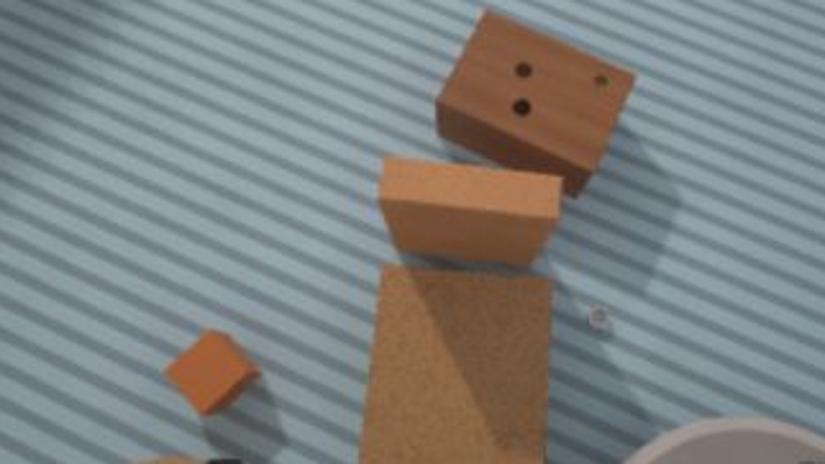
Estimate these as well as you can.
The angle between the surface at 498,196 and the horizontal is 1 deg.
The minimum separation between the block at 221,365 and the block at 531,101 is 13.5 cm.
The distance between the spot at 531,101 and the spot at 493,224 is 7.4 cm.
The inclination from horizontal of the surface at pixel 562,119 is 0 deg.
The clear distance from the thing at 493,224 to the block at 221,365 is 8.0 cm.
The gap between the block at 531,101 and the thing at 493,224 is 2.5 cm.
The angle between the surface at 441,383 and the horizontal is 0 deg.
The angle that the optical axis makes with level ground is 76 deg.
